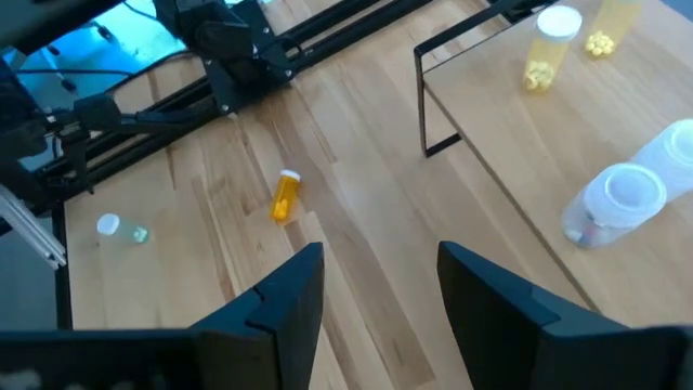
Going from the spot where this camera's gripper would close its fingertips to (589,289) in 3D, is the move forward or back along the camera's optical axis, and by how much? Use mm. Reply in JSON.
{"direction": "forward", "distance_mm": 112}

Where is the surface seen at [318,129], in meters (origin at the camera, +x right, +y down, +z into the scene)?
(-0.048, -0.093, 0.494)

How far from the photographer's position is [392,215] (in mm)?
424

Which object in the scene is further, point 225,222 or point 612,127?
point 225,222

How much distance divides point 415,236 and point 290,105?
269 mm

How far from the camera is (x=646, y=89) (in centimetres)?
26.3

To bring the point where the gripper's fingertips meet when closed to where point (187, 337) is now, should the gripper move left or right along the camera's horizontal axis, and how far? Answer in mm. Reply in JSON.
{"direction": "left", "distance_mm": 27}

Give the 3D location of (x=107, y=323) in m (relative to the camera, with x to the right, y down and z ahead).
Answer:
(-0.318, 0.166, 0.451)

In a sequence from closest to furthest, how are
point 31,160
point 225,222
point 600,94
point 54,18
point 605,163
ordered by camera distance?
point 605,163, point 600,94, point 225,222, point 31,160, point 54,18

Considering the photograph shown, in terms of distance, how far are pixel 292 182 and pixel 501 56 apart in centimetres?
27.7

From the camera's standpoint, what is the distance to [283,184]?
451 millimetres

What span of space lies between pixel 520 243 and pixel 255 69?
16.61 inches

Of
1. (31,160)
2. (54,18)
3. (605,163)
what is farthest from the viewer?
(54,18)

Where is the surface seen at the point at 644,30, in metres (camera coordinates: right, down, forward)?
(0.236, -0.133, 0.281)

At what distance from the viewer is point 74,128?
362mm

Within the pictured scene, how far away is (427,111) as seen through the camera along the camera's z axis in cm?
46.7

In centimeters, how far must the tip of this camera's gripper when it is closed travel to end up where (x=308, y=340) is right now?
3.8

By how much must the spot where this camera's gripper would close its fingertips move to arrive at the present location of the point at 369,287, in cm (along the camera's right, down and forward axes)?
(0.9, 8.6, 28.9)

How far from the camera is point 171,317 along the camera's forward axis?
1.428 feet

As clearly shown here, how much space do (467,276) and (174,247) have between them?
47.5cm

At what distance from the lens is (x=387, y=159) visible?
45.4 cm

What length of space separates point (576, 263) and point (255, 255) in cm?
34.7

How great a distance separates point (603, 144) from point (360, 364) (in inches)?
11.87

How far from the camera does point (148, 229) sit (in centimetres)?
49.4

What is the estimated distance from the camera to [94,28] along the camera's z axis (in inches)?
27.21

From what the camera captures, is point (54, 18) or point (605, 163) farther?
point (54, 18)

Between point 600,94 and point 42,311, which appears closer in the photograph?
point 600,94
